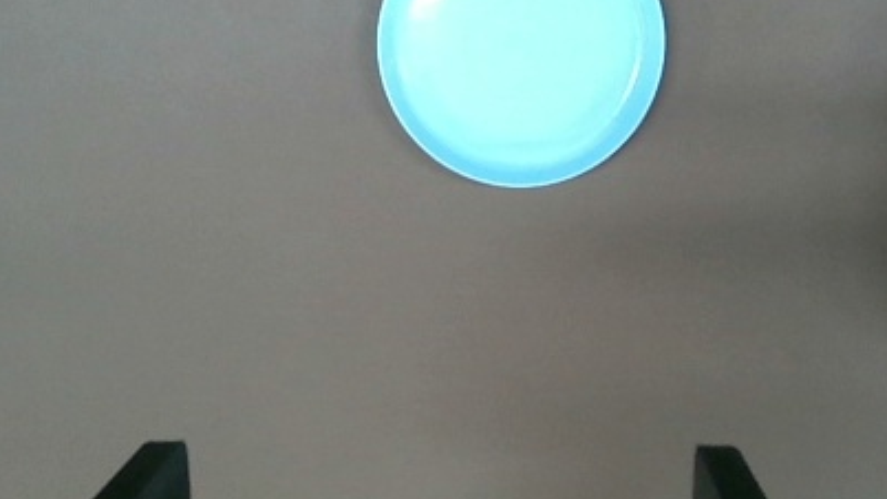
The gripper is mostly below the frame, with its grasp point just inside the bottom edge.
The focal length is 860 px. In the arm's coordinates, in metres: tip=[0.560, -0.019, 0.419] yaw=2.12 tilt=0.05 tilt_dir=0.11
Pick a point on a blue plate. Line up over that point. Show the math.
Blue plate: pixel (519, 16)
Spot straight below the gripper: (491, 184)
Error right in the image ≈ 0.020 m
Error up in the image ≈ 0.110 m
Image right, in the arm's axes = (cos(yaw), sin(yaw)) = (cos(2.12), sin(2.12)) = (-0.522, 0.853)
Image up, in the arm's axes = (-sin(yaw), cos(yaw)) = (-0.853, -0.522)
Move = error right × image right + error up × image up = 0.020 × (-0.522, 0.853) + 0.110 × (-0.853, -0.522) = (-0.104, -0.040) m
Goal = tip + move = (0.560, -0.019) + (-0.104, -0.040) = (0.456, -0.059) m
Distance to move = √((-0.104)² + (-0.040)²) = 0.111 m
Lined up to begin with (within 0.02 m)? 0.111 ≥ 0.02, so no
